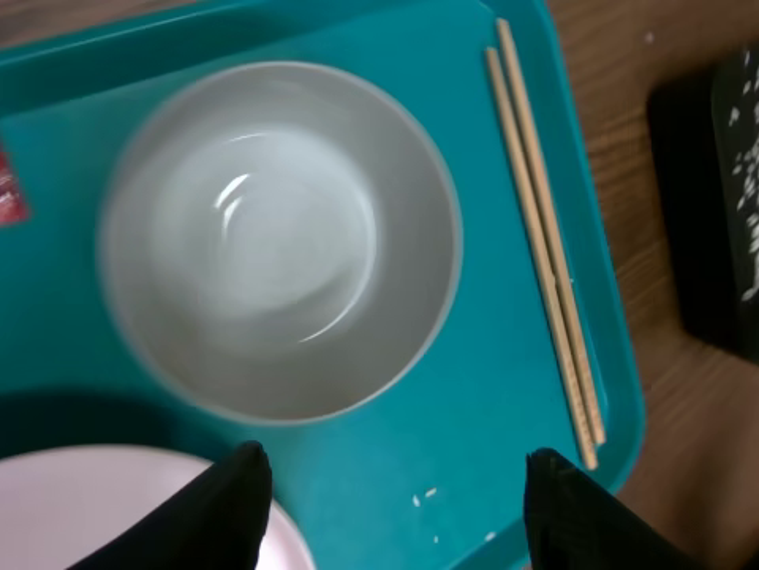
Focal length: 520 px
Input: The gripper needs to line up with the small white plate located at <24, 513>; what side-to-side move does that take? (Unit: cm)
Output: left by 13 centimeters
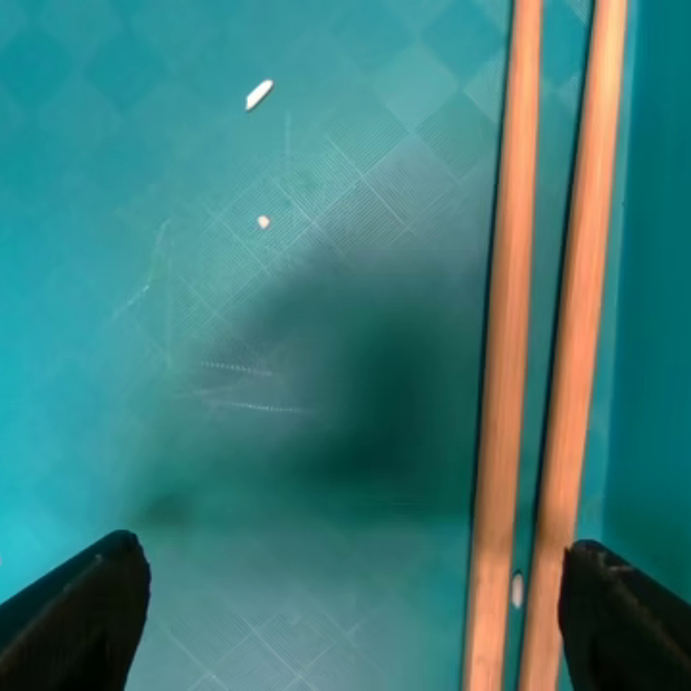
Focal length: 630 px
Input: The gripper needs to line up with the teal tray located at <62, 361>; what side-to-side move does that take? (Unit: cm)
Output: left by 6 centimeters
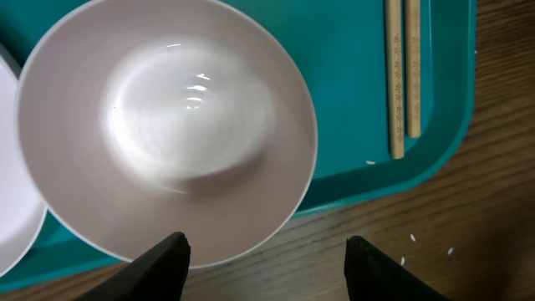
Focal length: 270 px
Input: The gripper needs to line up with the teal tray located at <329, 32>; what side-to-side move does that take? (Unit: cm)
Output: right by 3 centimeters
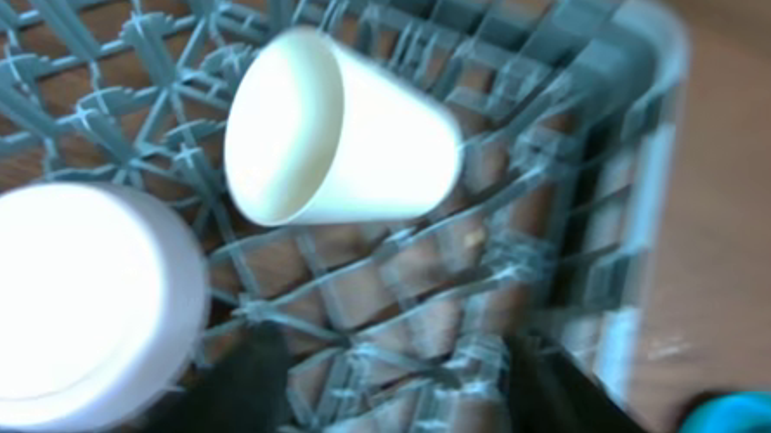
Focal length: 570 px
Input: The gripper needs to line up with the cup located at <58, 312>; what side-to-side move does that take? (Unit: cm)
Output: left by 14 centimeters
